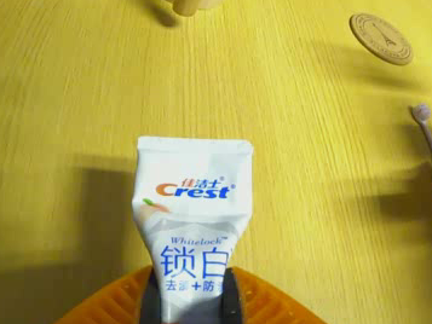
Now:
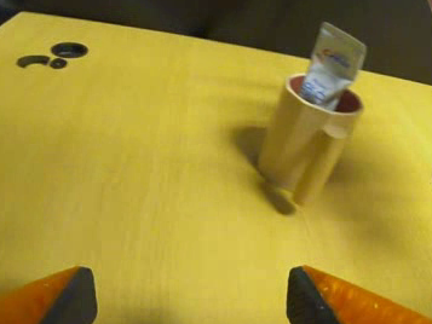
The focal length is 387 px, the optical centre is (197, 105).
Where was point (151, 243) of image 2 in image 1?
[23, 45]
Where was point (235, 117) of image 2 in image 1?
out of view
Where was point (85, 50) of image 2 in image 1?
out of view
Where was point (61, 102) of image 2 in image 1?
out of view
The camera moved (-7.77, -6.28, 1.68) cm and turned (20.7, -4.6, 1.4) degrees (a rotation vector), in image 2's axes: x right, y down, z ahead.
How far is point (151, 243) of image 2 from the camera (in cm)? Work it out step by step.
Match in image 1: (23, 45)
Lens distortion: too large to triangulate
Depth by eye ≈ 26.8 cm
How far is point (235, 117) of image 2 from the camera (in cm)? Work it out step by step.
Match in image 1: out of view, so can't triangulate
Depth by eye ≈ 45.1 cm
